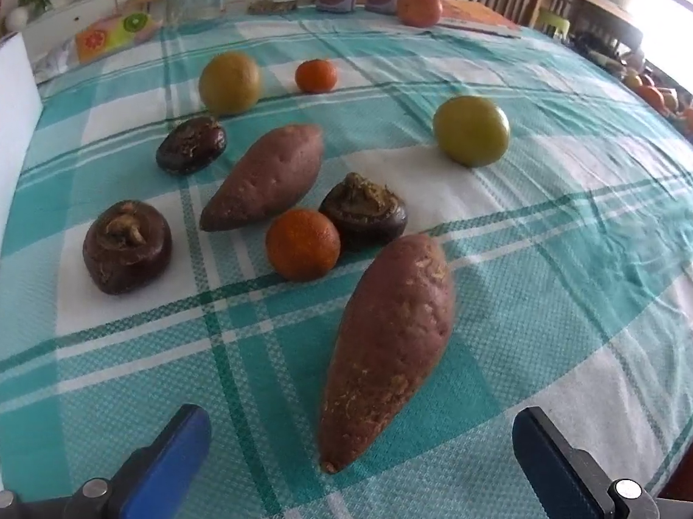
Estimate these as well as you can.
1. how wide the orange tangerine at (303,244) is?
A: 15mm B: 67mm C: 141mm D: 32mm
D
2. ok so the green citrus at (472,129) and the orange tangerine at (303,244), which one is further away from the camera in this shot
A: the green citrus B: the orange tangerine
A
3. From where the camera stands, is the small tangerine at (317,76) or the green checked tablecloth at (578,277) closer?
A: the green checked tablecloth B: the small tangerine
A
4. Find the depth of the yellowish citrus at (230,82).
A: 68mm B: 122mm C: 218mm D: 38mm
C
